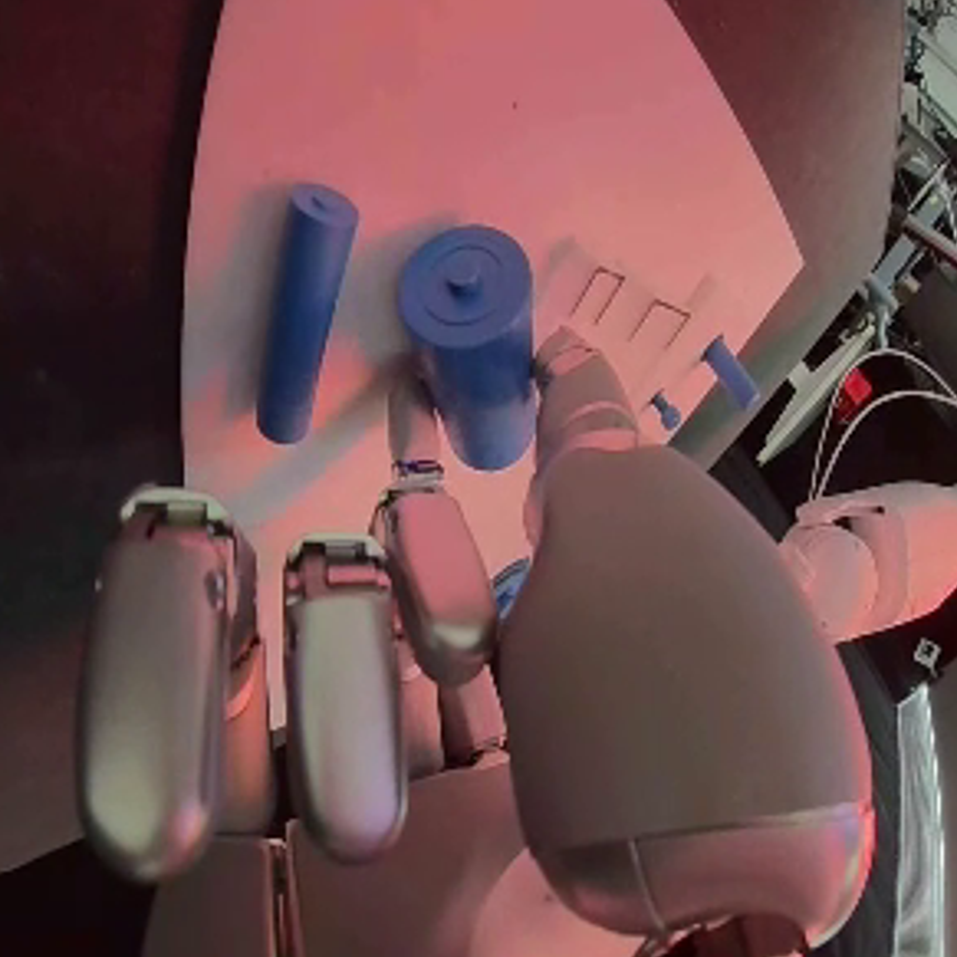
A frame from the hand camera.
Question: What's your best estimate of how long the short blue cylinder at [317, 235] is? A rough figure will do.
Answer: Best guess, 5 cm.

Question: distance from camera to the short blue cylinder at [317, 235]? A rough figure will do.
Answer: The short blue cylinder at [317, 235] sits about 7 cm away.

